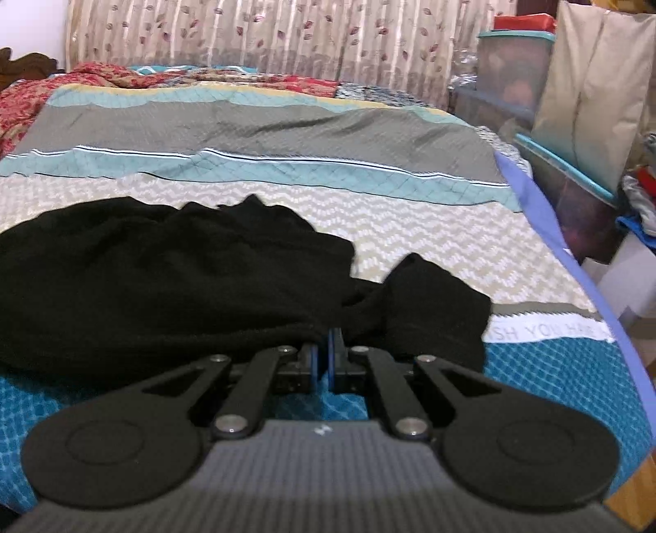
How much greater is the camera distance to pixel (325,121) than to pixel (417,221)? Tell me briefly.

By about 12.5 centimeters.

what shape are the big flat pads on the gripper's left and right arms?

roughly round

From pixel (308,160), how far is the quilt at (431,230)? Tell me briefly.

Roughly 22.0 centimeters.

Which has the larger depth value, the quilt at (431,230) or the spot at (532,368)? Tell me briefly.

The quilt.

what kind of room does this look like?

a bedroom

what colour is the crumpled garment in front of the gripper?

black

